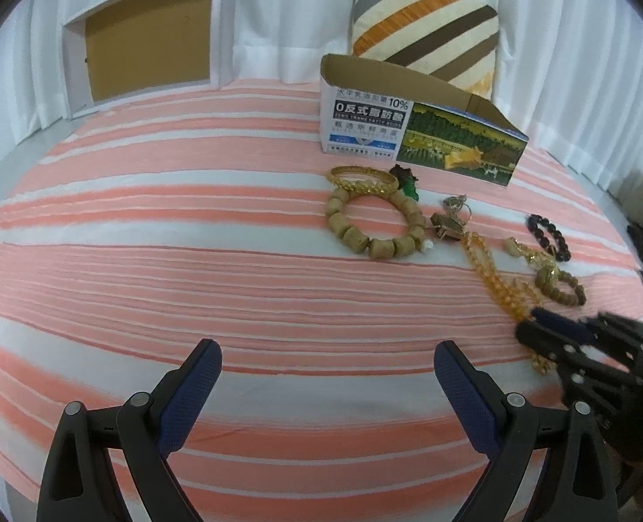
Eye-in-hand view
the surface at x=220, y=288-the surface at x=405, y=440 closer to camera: the surface at x=405, y=440
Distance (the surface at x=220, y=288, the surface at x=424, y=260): 14.7 centimeters
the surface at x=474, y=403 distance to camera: 6.8 centimeters
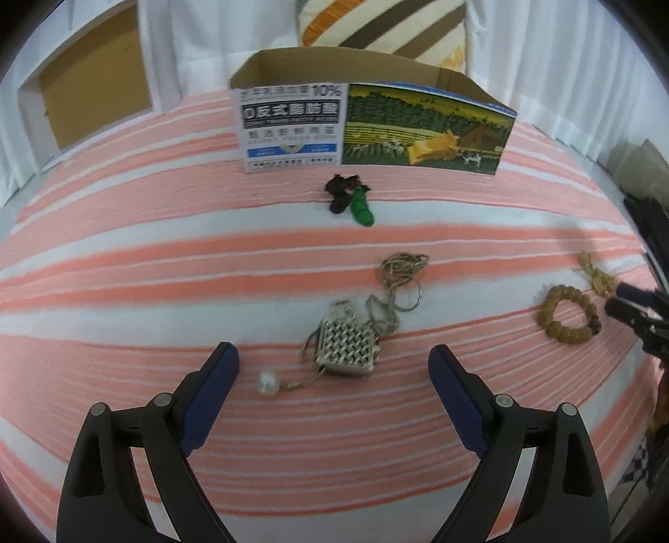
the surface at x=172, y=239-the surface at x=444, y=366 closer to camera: the surface at x=444, y=366
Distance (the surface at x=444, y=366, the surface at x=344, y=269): 8.1 centimeters
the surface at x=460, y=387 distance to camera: 7.7 centimeters
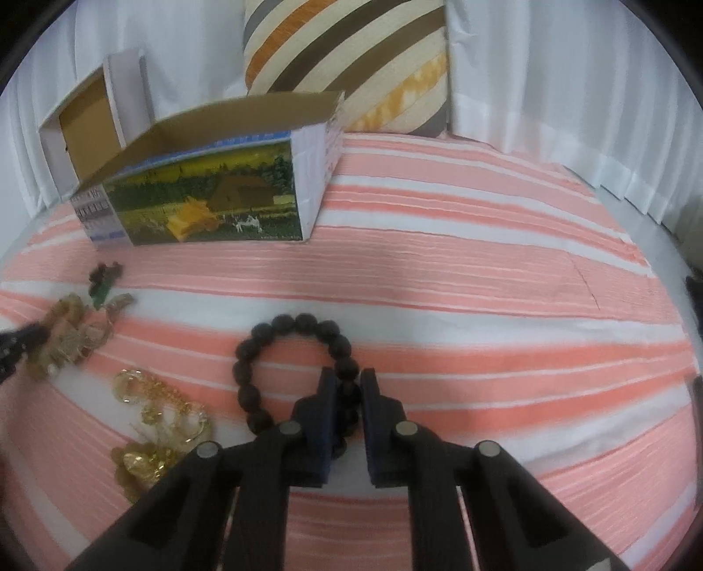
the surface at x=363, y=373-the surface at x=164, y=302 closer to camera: the surface at x=363, y=373
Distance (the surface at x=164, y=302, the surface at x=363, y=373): 15.1 centimeters
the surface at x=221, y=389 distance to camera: 12.5 centimeters
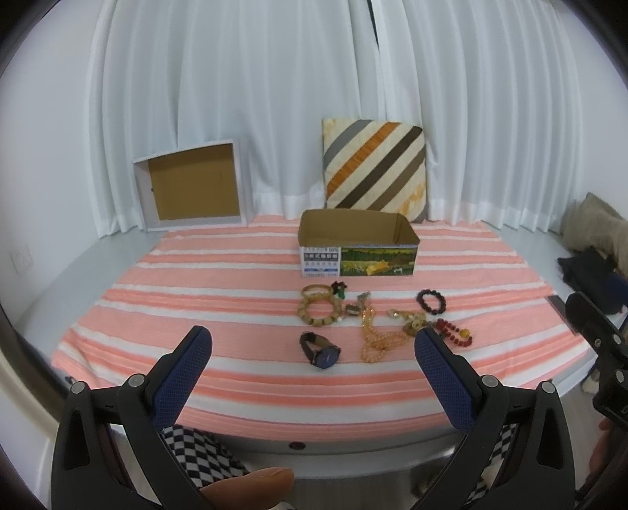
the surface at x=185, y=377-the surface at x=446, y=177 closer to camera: the surface at x=185, y=377
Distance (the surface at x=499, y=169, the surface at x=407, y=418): 106.1 centimeters
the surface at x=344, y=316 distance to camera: 45.6 centimeters
